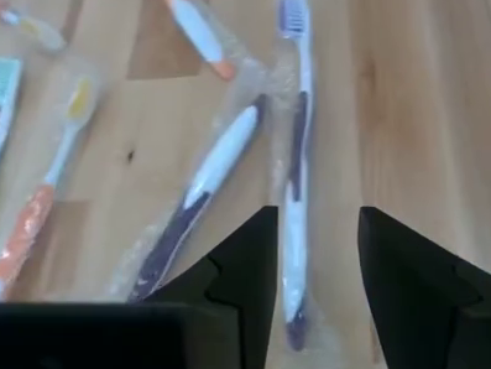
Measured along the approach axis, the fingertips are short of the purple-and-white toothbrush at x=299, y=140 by 9.5 centimeters.
